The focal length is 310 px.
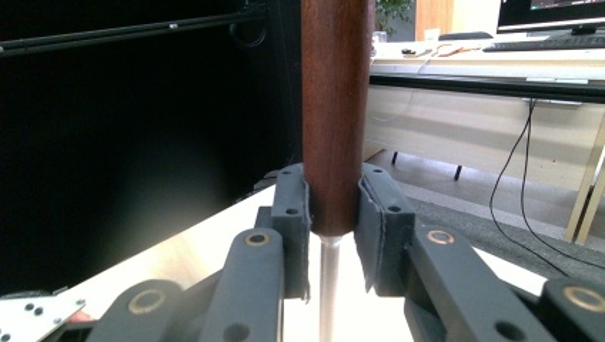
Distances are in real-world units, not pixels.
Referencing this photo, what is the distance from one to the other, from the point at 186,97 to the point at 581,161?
1.64 metres

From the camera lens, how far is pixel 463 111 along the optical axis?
4.657 feet

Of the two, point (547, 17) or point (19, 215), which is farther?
point (547, 17)

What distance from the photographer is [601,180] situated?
1.15 meters

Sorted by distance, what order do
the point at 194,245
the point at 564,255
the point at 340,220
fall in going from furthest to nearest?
the point at 564,255, the point at 194,245, the point at 340,220

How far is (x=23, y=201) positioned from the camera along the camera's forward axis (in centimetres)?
108.5

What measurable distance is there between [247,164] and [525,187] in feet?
4.92

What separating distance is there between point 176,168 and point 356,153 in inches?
58.73

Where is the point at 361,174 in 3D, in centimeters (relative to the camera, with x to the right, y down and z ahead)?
(1.8, 0.1, 9.4)

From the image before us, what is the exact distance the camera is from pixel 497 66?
1210mm

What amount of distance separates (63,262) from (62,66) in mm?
754

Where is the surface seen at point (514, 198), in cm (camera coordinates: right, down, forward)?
(107.0, 14.2, 155.1)

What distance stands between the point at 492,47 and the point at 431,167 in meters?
0.82

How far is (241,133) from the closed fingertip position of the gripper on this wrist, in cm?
159.0

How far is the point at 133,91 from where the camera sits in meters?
1.24

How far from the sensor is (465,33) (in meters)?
1.92

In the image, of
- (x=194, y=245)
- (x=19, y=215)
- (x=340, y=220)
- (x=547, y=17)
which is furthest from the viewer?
(x=547, y=17)

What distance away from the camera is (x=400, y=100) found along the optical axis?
164.0 cm

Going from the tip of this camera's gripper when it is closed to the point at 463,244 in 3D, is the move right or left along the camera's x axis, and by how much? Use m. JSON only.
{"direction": "right", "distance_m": 0.026}

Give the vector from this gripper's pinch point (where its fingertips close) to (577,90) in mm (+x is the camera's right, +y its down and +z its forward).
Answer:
(703, -214, 684)

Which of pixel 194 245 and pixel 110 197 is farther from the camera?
pixel 110 197

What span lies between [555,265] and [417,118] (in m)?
0.85

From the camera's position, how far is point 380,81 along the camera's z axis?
123.0 centimetres

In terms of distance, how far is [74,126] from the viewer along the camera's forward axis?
113.2cm

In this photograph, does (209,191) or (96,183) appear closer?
(96,183)

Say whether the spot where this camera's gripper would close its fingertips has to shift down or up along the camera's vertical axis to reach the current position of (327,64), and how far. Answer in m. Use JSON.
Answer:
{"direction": "up", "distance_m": 0.033}

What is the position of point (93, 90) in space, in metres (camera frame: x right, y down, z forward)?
(-0.773, -0.298, 1.141)
